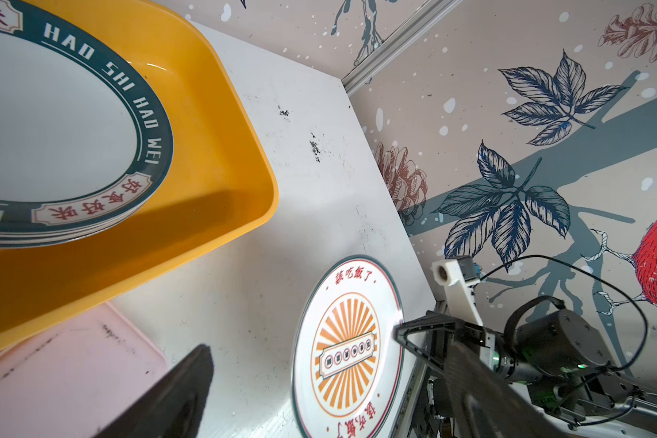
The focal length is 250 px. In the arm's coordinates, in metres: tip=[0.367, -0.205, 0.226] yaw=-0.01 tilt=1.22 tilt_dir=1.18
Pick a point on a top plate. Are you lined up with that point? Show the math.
Top plate: at (75, 145)
Spot straight below the gripper: (153, 377)
Offset right in the picture ≈ -0.118 m
Offset up in the picture ≈ 0.142 m
Picture right, in the arm's axes = (cos(yaw), sin(yaw)) = (cos(-0.01), sin(-0.01)) = (1.000, -0.010)
Picture up, in the arm's axes = (-sin(yaw), cos(yaw)) = (0.010, 1.000)
Move = offset right × picture right + offset up × picture up = -0.118 × (1.000, -0.010) + 0.142 × (0.010, 1.000) = (-0.117, 0.143) m
Target = tip + move = (0.367, -0.205) + (-0.117, 0.143) = (0.250, -0.062) m
Length of the move = √((-0.117)² + 0.143²) = 0.185 m
Lined up (within 0.02 m)? 0.185 ≥ 0.02, so no
